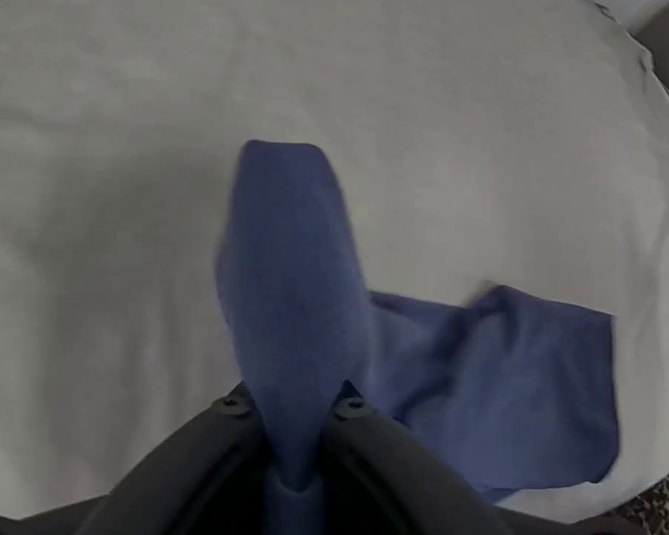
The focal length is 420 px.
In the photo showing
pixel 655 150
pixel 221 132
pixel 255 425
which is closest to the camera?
pixel 255 425

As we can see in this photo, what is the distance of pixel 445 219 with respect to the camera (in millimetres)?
344

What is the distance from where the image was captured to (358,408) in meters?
0.098

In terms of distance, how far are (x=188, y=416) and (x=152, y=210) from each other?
0.402 feet

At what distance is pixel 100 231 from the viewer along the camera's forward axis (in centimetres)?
21.8

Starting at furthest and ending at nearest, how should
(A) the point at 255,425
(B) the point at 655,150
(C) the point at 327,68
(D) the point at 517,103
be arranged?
(B) the point at 655,150, (D) the point at 517,103, (C) the point at 327,68, (A) the point at 255,425

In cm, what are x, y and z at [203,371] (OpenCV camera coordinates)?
(-7.2, 6.0, 22.7)

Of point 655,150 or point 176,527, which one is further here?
point 655,150

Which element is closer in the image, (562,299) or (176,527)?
(176,527)

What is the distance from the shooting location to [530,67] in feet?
1.682

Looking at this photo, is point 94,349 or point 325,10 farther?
point 325,10

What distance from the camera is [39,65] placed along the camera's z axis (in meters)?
0.218

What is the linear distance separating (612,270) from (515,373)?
0.253m

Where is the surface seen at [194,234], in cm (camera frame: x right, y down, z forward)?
(-8.4, -1.9, 24.5)

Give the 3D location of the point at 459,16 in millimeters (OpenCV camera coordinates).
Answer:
(170, -318, 468)

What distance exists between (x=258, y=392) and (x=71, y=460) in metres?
0.158

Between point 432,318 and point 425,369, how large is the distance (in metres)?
0.038

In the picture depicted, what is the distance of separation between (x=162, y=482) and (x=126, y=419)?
6.33 inches

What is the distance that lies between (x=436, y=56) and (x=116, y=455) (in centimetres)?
45.6

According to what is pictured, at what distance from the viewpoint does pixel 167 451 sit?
0.077 m

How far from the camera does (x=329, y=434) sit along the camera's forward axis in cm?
8.9

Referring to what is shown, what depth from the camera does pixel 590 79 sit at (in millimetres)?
614

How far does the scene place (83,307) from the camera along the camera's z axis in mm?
204
